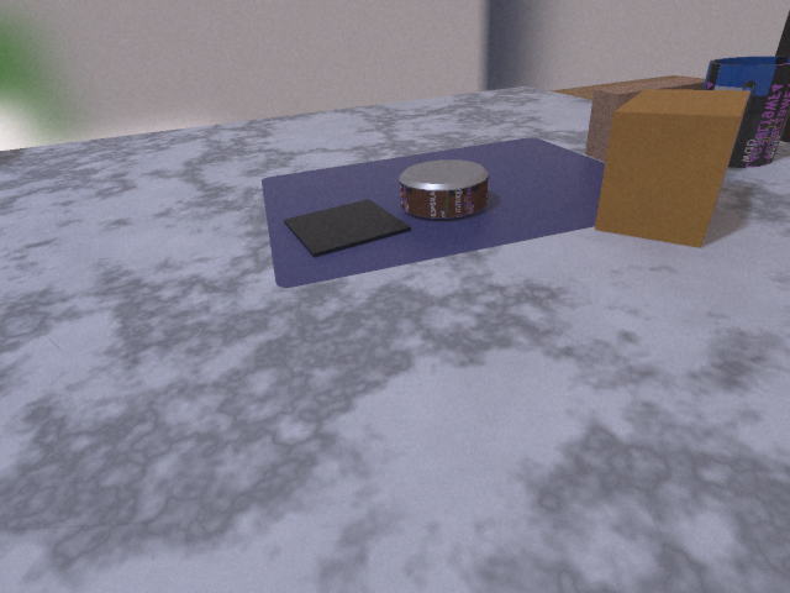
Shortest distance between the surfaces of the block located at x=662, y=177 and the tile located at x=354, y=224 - 15 cm
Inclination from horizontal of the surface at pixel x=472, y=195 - 90 deg
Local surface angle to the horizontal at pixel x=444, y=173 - 0 deg
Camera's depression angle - 31 deg
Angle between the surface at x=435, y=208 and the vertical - 0 deg
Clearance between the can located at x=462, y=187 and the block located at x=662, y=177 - 10 cm
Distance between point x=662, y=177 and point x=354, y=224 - 25 cm
